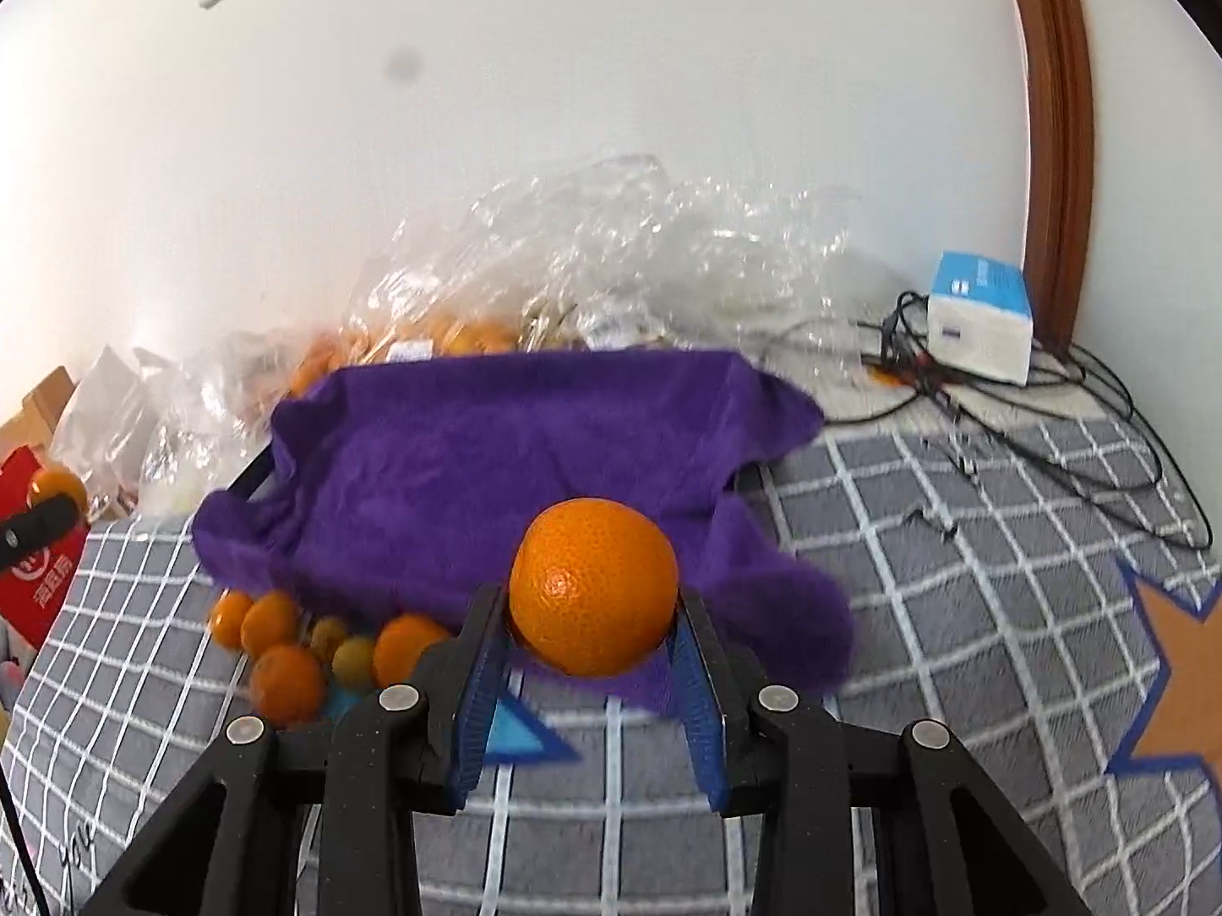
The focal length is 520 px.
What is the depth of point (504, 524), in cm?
28.1
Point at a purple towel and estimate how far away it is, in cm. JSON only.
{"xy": [416, 473], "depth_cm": 32.9}
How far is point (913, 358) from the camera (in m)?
0.32
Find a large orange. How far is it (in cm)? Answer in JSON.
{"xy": [594, 569], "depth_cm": 10.4}
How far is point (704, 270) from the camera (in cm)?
38.5
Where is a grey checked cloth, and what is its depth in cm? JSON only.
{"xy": [599, 874], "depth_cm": 14.0}
